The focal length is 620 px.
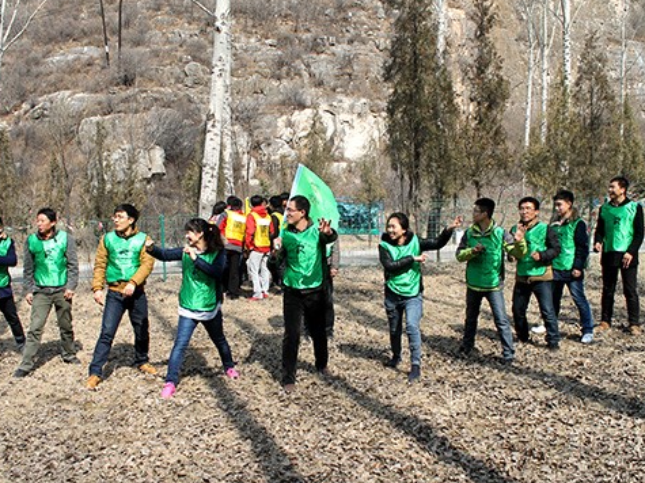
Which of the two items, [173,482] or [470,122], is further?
[470,122]

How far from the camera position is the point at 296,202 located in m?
5.71

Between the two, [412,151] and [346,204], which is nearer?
[412,151]

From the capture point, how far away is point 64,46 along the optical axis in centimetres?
4205

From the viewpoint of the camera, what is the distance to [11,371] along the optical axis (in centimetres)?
700

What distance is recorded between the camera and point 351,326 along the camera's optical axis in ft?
28.8

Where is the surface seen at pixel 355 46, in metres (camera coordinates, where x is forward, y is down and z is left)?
(45.00, -14.09, -2.36)

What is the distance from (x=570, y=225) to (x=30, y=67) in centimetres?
3961

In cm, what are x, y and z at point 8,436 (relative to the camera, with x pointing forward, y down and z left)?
(513, 163, 263)

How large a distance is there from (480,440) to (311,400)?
1.67 m

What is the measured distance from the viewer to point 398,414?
527cm

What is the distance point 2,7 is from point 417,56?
12894 millimetres

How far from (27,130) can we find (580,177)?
28.0 metres

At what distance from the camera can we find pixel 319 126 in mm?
33575

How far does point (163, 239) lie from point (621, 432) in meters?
11.8

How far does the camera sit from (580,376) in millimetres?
6156

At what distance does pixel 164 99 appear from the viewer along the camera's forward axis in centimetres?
3520

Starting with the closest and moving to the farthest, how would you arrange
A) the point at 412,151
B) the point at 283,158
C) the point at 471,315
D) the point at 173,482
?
1. the point at 173,482
2. the point at 471,315
3. the point at 412,151
4. the point at 283,158

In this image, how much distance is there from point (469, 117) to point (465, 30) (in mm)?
39498

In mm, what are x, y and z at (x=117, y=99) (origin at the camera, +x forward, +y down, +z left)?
(34342, -7859, 11360)

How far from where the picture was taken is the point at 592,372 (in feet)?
20.6

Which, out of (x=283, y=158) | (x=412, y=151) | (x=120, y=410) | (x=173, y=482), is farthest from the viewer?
(x=283, y=158)

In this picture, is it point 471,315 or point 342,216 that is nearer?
point 471,315
